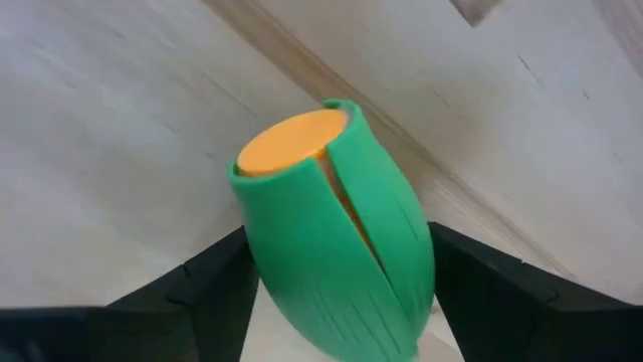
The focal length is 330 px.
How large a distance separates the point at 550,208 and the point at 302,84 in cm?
9.7

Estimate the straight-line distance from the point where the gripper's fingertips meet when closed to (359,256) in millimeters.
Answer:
35

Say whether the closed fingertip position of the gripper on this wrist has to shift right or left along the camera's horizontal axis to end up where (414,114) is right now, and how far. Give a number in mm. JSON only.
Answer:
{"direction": "right", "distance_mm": 18}

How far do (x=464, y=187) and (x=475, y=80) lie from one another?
35mm

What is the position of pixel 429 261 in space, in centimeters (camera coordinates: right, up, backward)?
(2.8, -2.1, -8.5)

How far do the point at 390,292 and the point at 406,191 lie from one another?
2.5 centimetres

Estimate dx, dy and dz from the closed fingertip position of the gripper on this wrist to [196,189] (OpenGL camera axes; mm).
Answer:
(-52, 15, -2)

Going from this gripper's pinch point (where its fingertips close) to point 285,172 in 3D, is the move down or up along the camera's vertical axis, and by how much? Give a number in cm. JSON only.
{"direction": "up", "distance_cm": 2.0}

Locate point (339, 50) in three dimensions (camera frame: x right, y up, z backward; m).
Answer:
(0.005, 0.036, -0.093)

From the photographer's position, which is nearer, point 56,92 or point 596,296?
point 596,296

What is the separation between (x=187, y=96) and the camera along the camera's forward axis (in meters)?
0.098

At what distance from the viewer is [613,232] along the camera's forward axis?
12.1 cm

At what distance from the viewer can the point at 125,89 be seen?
0.097m

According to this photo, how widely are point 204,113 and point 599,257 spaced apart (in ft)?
0.507

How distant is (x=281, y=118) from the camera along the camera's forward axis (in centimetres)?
10.0

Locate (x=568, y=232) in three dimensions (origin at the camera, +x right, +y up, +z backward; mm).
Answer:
(92, -20, -120)

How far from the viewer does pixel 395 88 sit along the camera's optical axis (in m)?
0.097

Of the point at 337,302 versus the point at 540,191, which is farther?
the point at 540,191

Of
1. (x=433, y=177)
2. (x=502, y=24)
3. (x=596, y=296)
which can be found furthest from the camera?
(x=433, y=177)

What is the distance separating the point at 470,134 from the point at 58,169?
13.5 centimetres

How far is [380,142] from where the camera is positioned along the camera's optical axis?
0.104 m

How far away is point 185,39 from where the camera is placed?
9.1cm

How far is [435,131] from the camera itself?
103 millimetres

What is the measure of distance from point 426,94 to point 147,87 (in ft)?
0.272

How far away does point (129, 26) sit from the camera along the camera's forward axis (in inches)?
3.52

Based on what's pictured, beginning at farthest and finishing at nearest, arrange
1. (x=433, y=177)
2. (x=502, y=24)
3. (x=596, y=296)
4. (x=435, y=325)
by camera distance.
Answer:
(x=435, y=325)
(x=433, y=177)
(x=502, y=24)
(x=596, y=296)

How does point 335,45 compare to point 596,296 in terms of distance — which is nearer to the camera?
point 596,296
